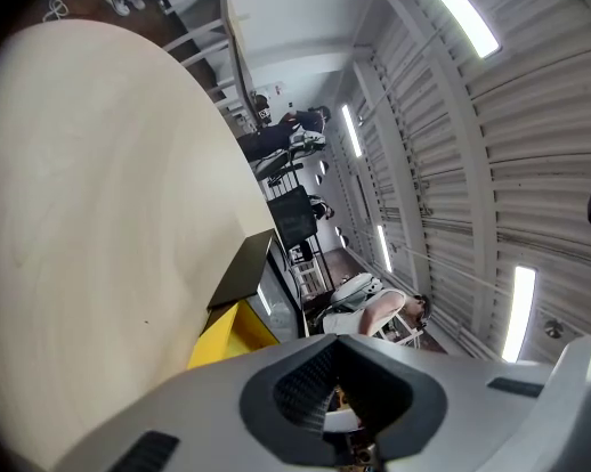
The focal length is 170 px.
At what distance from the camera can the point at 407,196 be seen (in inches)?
101.65

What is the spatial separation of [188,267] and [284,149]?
1.74 metres

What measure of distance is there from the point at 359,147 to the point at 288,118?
2.16 m

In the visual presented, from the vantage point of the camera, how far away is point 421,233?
8.668ft

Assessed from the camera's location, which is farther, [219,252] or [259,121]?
[259,121]

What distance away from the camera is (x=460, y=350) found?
61.66 inches

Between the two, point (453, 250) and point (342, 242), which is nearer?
point (453, 250)

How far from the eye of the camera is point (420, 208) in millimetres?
2552

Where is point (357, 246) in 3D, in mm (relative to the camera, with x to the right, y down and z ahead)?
(1860, 318, 4902)

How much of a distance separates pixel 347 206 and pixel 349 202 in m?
0.15

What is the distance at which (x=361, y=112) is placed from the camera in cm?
332.0

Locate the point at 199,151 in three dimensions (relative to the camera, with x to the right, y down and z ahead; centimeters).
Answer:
(-20.6, -17.6, 33.3)

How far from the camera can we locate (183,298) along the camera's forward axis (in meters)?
0.19

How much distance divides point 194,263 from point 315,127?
181.9cm

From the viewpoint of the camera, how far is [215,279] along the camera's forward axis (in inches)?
10.36

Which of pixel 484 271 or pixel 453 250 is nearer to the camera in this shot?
pixel 484 271

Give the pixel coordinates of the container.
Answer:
(227, 338)

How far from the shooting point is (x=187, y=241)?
0.24 m
